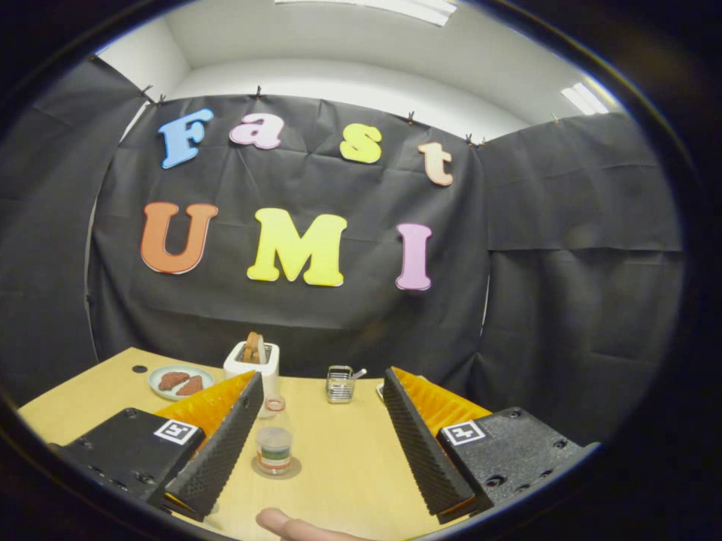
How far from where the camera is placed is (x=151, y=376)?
0.427 metres

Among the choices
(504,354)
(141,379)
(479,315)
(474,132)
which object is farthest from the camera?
(474,132)

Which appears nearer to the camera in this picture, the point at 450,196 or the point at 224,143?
the point at 224,143

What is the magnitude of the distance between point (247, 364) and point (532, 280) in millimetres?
1085

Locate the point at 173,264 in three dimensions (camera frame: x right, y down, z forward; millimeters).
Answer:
(-671, -34, 703)

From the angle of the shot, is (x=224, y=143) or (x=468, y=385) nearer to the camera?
(x=224, y=143)

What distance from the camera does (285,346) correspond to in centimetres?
79.7

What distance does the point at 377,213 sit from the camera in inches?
37.31

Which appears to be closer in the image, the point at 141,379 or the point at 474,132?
the point at 141,379

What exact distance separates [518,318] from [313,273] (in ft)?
2.924

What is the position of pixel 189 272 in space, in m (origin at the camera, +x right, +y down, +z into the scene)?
(-0.603, 0.002, 0.720)

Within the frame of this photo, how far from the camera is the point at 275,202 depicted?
0.835m

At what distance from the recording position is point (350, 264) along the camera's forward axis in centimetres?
89.3

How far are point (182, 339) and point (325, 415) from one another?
60.3 centimetres

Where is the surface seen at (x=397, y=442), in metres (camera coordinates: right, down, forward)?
(0.105, 0.449, 0.428)

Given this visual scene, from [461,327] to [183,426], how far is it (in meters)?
1.121

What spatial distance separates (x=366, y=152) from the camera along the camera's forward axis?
0.964 m

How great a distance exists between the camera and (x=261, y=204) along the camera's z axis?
817 millimetres

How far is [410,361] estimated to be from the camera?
942 millimetres

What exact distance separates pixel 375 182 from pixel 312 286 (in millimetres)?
550

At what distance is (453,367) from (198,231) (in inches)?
49.28

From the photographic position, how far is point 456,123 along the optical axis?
3.863 feet

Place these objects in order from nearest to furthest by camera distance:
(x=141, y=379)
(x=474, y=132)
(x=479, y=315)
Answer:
(x=141, y=379) < (x=479, y=315) < (x=474, y=132)
